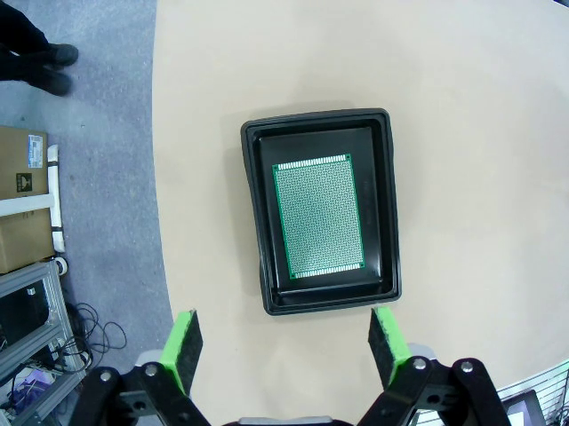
Operator: In this image, which is closer: the surface at (275, 191) or the surface at (136, 341)?
Robot: the surface at (275, 191)
Operator: In this image, which is closer: the surface at (92, 232) or the surface at (286, 306)?
Robot: the surface at (286, 306)
Operator: In this image, which is closer: the surface at (494, 112) or the surface at (142, 139)?
Robot: the surface at (494, 112)
Operator: What's the camera depth reading for the surface at (267, 331)?
Robot: 0.344 m
Operator: How far off is the surface at (136, 341) from the surface at (92, 232)?
Robot: 0.528 m
